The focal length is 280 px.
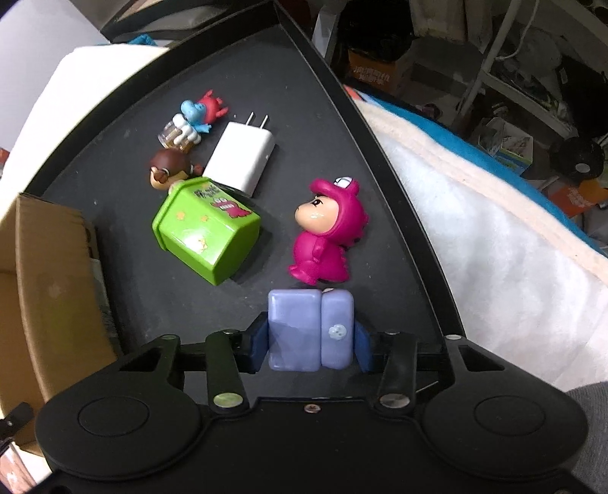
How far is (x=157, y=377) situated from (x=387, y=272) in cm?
14.4

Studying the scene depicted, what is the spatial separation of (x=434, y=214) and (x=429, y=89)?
71.9 cm

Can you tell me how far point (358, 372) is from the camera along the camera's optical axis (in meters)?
0.17

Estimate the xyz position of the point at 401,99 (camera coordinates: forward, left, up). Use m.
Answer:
(0.660, -0.242, 0.416)

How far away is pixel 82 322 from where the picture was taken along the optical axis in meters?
0.15

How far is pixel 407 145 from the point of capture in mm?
173

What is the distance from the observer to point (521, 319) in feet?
0.49

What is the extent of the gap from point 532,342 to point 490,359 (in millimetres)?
127

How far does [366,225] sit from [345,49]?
50.7cm

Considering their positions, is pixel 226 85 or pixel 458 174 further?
pixel 226 85

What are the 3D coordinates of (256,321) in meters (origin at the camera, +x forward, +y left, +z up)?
(0.122, 0.025, -0.031)

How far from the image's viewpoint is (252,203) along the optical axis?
190 millimetres

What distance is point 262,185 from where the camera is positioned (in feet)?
0.62

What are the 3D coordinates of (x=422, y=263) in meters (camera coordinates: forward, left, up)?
(0.161, -0.066, -0.006)

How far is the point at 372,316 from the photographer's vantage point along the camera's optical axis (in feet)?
0.56

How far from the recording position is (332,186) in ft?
0.49

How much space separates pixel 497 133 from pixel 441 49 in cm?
33.0

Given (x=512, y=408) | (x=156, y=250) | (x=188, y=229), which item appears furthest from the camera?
(x=156, y=250)

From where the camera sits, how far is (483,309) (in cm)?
15.5

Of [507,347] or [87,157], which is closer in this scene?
[507,347]

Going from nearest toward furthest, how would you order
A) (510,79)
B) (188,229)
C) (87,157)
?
1. (188,229)
2. (87,157)
3. (510,79)

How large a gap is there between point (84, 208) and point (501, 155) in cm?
60.0

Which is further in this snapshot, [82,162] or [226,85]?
[82,162]
